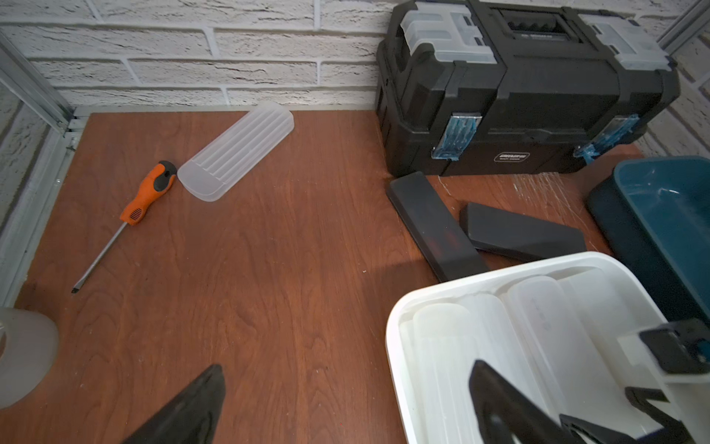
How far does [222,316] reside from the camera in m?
0.328

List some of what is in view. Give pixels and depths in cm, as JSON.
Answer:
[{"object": "ribbed frosted pencil case", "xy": [236, 152], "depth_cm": 42.3}, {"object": "matte black flat pencil case", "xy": [434, 226], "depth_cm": 39.0}]

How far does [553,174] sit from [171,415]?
635mm

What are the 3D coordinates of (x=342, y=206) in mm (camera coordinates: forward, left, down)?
(419, 12, -36)

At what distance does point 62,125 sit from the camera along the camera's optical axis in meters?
0.449

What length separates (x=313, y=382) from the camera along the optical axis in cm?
30.5

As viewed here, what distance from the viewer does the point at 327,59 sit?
46.8 cm

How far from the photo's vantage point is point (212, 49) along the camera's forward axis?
0.428 m

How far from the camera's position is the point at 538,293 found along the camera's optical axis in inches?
13.70

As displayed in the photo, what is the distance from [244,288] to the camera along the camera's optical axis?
0.346 metres

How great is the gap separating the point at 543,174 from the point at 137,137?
75.8 centimetres

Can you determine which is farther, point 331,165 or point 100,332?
point 331,165

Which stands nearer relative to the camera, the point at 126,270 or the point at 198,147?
the point at 126,270

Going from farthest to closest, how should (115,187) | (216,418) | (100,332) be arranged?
(115,187)
(100,332)
(216,418)

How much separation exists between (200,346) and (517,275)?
16.45 inches

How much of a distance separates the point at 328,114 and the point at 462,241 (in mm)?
343

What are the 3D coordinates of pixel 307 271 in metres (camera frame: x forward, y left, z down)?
(0.364, 0.062, 0.058)

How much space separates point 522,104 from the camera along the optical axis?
331 millimetres
